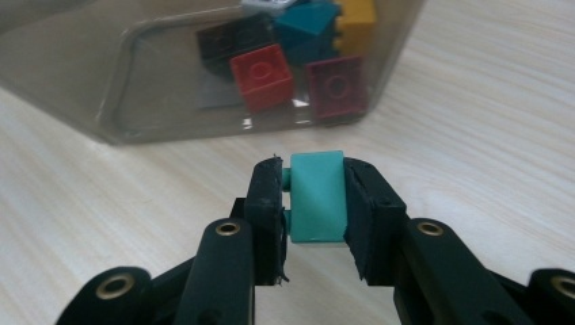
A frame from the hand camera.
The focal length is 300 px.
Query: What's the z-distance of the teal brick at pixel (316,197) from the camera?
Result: 9.3 cm
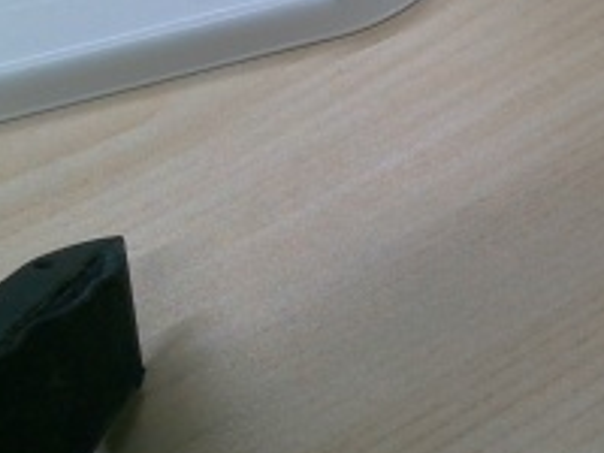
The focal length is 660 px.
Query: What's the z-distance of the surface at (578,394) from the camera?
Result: 9.4 cm
